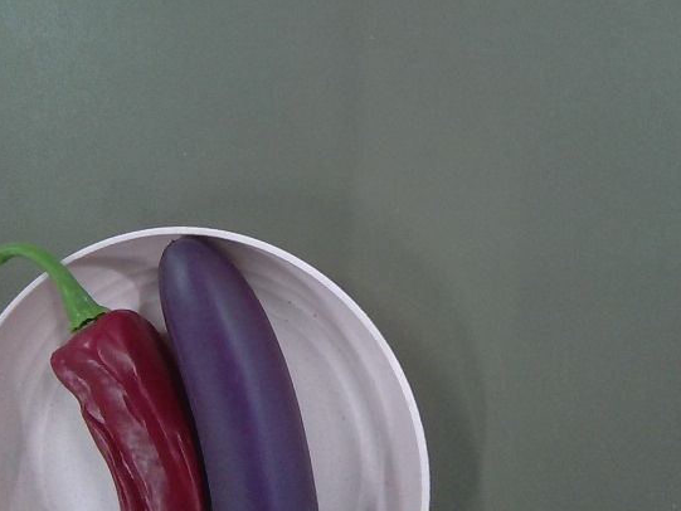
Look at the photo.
[request] What depth does the camera see the eggplant at [244, 423] at? (in m)
[reply] 0.212
[request] The point at [275, 149] and the point at [168, 449]: which of them is farther from the lens?
[reply] point at [275, 149]
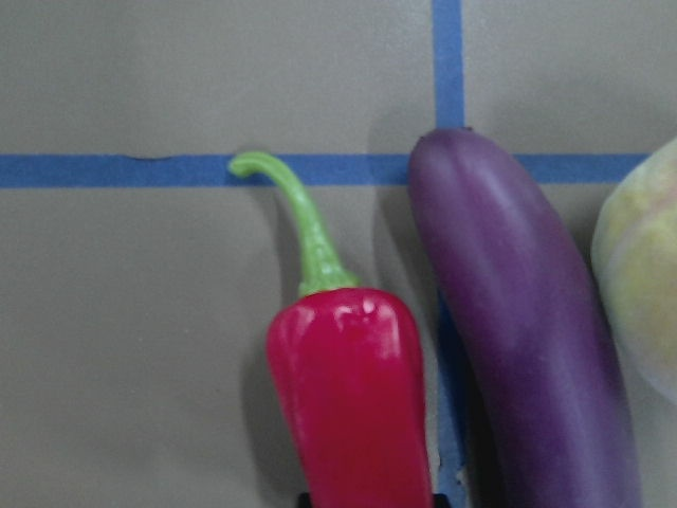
[request] What depth does the camera see the chili at [349, 393] at? (in m)
[reply] 0.129
[request] The eggplant at [518, 319] and the point at [216, 328]: which of them is farther from the lens?
[reply] point at [216, 328]
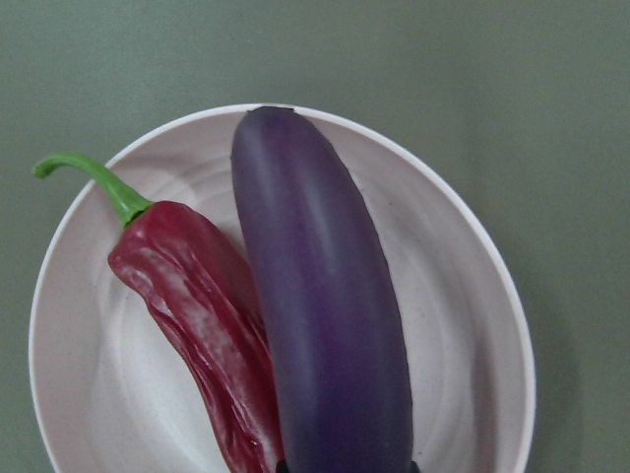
[request] What depth does the camera see the point at [584, 451] at? (in m)
[reply] 0.170
[request] The purple eggplant at [325, 314] and the pale pink plate at [472, 345]: which of them is farther from the lens?
[reply] pale pink plate
